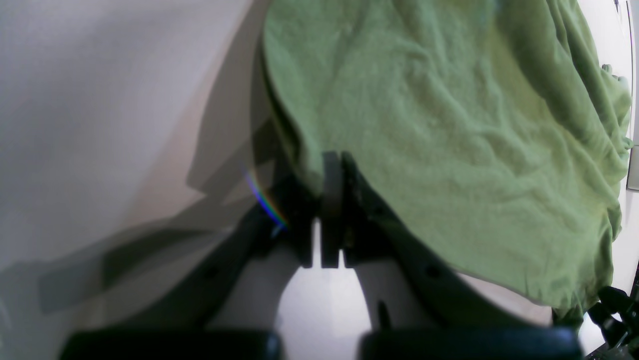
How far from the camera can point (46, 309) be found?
0.089m

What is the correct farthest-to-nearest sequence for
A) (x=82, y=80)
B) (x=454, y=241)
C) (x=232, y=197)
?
(x=454, y=241) > (x=232, y=197) > (x=82, y=80)

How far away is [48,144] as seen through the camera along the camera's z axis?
82mm

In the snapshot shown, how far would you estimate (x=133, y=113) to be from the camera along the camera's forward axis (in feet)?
0.303

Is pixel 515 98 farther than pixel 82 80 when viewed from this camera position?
Yes

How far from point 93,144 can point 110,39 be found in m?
0.034

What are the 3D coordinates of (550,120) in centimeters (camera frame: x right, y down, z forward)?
(20.4, -5.6, 24.2)

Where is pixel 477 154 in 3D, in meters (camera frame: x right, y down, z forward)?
(0.105, -0.020, 0.186)

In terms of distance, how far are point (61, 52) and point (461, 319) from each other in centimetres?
12.8

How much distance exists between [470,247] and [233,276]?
0.188 metres

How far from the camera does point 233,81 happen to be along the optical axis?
0.110 m

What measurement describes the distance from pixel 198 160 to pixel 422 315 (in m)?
0.093

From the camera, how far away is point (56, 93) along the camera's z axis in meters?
0.082

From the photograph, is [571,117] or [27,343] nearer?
[27,343]

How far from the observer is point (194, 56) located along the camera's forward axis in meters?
0.100

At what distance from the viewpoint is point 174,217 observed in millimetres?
105

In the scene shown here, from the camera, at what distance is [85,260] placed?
0.093m

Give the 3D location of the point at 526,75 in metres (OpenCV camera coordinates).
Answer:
(0.167, -0.089, 0.223)

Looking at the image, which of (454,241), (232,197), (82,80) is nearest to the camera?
(82,80)

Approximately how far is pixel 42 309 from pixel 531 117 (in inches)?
12.55

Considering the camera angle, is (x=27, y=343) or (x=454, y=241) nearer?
(x=27, y=343)

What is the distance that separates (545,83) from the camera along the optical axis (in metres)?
0.232

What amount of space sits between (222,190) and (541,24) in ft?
0.935
